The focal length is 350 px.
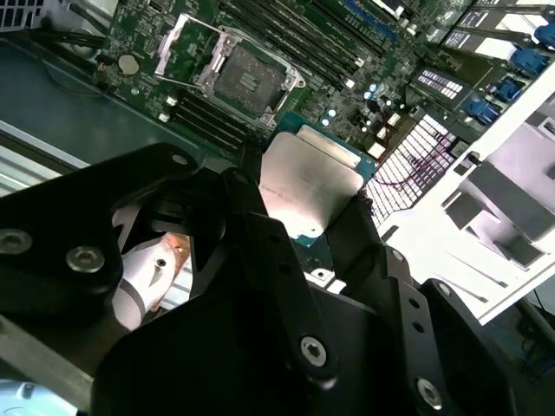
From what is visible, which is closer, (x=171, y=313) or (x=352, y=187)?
(x=171, y=313)

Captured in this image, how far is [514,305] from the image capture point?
1.178 m

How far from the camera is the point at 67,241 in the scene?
0.213ft

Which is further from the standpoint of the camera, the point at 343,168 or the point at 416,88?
the point at 416,88

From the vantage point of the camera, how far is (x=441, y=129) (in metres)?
0.300

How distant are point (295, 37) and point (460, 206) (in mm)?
295

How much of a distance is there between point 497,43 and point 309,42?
0.169 m

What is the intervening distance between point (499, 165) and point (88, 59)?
19.49 inches

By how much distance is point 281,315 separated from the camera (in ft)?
0.215

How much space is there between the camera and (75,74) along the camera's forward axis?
366 millimetres

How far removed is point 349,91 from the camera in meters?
0.365

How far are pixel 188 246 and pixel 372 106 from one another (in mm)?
308

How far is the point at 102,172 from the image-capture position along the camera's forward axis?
86 mm

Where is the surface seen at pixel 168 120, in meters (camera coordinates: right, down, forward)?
(-0.116, -0.092, 0.370)

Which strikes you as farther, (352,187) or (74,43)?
(74,43)

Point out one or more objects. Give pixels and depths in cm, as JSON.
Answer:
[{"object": "cpu", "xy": [312, 186], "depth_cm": 14.6}]

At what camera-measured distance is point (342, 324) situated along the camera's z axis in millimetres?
80

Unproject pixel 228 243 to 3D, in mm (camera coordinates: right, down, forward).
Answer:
(-12, 9, 89)
